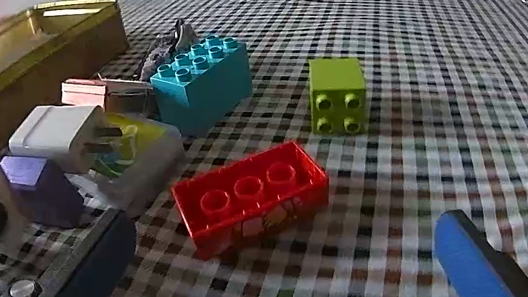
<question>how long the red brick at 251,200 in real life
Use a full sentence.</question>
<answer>Judging from the image, the red brick at 251,200 is about 6.1 cm long.</answer>
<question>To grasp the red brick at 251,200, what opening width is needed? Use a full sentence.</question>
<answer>The width across the red brick at 251,200 works out to 3.3 cm.</answer>
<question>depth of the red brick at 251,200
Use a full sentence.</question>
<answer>Looking through the camera, the red brick at 251,200 is about 14.1 cm away.</answer>
